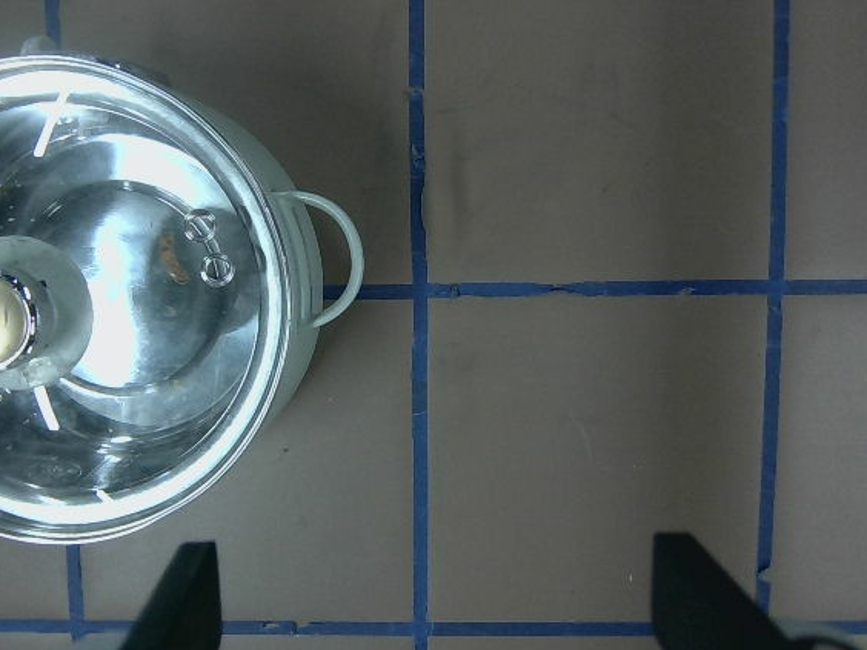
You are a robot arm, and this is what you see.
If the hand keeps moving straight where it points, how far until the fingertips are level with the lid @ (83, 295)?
167 millimeters
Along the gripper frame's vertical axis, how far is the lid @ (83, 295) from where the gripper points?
Up 39 millimeters
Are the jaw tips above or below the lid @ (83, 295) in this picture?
Below
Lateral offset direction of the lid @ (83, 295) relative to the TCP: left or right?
Left
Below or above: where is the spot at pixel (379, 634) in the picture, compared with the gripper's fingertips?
Below
